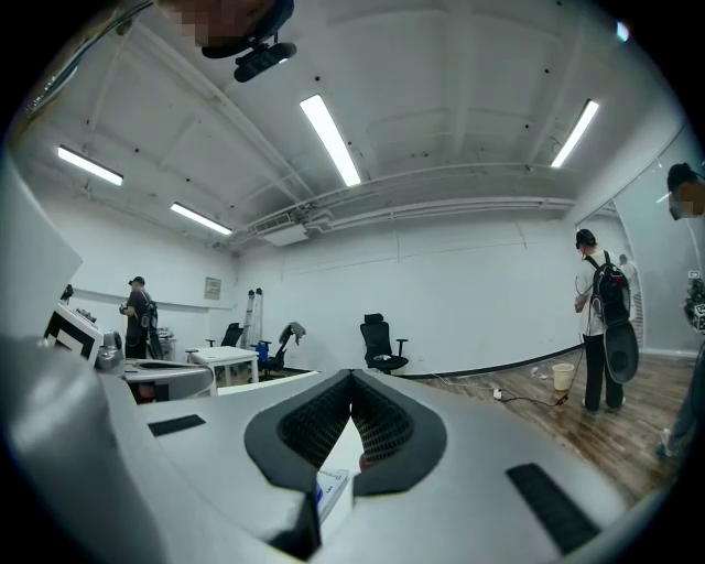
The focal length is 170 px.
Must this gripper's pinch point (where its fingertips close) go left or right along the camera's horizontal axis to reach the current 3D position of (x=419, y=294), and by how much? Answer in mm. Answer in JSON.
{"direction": "right", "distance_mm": 1080}

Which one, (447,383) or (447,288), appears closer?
(447,383)

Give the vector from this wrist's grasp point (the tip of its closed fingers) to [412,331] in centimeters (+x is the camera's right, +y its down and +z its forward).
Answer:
(95.6, 67.1, 248.7)

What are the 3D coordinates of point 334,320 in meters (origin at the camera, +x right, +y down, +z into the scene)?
(-0.371, 0.609, 3.001)

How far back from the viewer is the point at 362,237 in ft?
10.260

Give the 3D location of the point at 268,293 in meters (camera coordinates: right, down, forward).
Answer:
(-1.972, 0.153, 3.547)

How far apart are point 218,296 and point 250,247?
1533 millimetres

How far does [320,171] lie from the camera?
2.466 meters

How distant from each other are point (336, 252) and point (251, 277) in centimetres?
234.6

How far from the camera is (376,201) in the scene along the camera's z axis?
299.6 cm

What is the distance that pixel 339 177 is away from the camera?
8.709 feet

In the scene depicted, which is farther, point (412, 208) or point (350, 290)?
point (350, 290)

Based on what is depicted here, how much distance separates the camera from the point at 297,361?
119.62 inches

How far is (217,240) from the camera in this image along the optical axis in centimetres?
314.4

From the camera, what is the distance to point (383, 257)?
9.647 ft

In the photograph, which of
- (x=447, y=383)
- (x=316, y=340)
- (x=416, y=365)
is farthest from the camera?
(x=316, y=340)

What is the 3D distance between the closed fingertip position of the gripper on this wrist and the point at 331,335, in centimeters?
300.7

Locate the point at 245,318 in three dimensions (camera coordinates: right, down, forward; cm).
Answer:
(-249.2, 73.0, 335.6)

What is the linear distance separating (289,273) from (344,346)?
1938mm

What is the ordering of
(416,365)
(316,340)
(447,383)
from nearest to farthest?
1. (447,383)
2. (416,365)
3. (316,340)

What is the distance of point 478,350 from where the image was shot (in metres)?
2.222

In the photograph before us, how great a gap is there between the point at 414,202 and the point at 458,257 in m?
1.313

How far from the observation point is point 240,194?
2468mm

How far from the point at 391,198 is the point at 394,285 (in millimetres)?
1697

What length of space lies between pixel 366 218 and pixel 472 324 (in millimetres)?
2468

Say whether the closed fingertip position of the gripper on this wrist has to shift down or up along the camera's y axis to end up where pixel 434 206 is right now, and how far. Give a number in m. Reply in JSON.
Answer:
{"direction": "up", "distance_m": 1.336}
